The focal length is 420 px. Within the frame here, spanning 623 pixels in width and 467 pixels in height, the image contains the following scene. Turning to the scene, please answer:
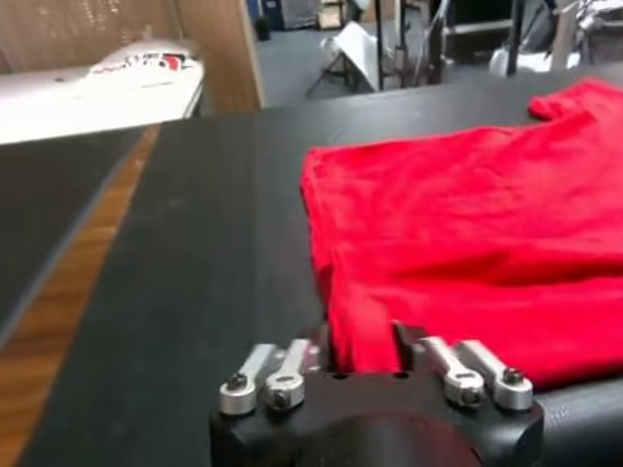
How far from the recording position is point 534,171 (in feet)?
1.264

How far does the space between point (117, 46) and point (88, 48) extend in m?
0.079

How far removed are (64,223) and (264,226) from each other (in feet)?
0.694

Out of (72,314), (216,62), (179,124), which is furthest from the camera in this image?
(216,62)

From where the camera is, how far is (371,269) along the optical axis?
290 mm

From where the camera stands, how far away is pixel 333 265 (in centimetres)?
29.5

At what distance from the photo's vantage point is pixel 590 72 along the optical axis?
63.5 centimetres

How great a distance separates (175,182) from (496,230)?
351mm

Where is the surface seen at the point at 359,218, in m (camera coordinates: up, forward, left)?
(0.012, 0.352, -0.041)

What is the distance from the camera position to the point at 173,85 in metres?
0.890

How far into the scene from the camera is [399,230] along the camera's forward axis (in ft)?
1.094

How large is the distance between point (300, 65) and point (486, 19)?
176.9 cm

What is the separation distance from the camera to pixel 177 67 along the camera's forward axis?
948mm

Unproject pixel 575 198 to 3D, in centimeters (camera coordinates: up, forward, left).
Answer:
(3.0, 34.1, -22.7)

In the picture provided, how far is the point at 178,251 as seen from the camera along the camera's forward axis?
1.221 feet

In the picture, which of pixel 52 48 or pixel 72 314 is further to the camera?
pixel 52 48

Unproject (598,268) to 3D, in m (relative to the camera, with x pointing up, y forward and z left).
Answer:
(-0.024, 0.266, -0.194)

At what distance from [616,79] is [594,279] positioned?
508 mm

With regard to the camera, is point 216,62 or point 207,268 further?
point 216,62

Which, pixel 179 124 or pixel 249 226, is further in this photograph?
pixel 179 124

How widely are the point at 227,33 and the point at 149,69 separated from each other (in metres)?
0.234

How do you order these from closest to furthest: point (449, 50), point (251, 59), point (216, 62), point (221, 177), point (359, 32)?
point (221, 177) → point (251, 59) → point (216, 62) → point (359, 32) → point (449, 50)

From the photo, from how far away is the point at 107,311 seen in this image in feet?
1.046
